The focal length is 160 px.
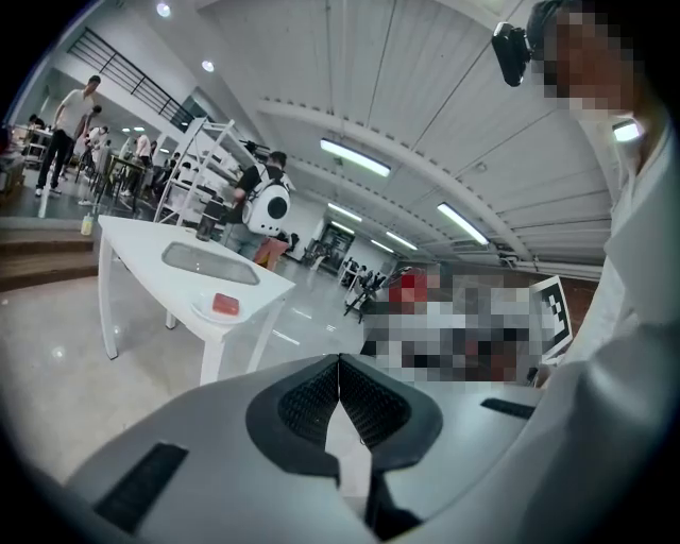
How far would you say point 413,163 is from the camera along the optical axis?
1892 millimetres

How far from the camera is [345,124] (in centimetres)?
182.8

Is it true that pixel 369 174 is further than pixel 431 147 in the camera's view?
Yes

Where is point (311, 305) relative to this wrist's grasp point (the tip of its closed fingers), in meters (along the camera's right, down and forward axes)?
(-0.499, 0.533, 2.767)

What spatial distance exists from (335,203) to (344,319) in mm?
3444

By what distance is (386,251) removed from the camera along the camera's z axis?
4857 mm

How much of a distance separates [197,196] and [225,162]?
0.654 meters

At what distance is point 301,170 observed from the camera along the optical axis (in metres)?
3.964

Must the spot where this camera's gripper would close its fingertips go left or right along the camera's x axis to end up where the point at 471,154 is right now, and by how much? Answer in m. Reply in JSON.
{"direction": "right", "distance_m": 1.618}

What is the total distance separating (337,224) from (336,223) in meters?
0.047

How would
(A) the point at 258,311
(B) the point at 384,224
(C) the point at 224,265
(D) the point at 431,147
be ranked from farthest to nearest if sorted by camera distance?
(B) the point at 384,224
(D) the point at 431,147
(C) the point at 224,265
(A) the point at 258,311

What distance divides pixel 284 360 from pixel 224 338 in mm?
1195

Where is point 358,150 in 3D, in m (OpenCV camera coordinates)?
(0.345, -2.148, 2.389)

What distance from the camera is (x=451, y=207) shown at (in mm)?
2178

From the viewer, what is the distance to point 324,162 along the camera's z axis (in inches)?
130.99

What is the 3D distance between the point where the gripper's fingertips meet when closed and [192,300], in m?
0.401

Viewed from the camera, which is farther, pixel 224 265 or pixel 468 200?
pixel 468 200

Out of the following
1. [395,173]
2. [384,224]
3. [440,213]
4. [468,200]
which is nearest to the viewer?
[468,200]

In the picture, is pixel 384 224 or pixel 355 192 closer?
pixel 355 192

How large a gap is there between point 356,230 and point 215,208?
4376 mm

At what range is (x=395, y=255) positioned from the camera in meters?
4.864

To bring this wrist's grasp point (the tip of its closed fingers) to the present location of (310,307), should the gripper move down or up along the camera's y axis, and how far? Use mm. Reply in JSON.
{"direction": "down", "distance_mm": 545}

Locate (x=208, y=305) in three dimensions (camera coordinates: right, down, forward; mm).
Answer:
(-306, 76, 315)

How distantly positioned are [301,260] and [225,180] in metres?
3.132

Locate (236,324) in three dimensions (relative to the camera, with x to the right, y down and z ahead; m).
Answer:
(-0.230, 0.115, 0.317)

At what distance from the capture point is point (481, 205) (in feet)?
6.338

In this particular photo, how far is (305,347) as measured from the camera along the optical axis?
5.276ft
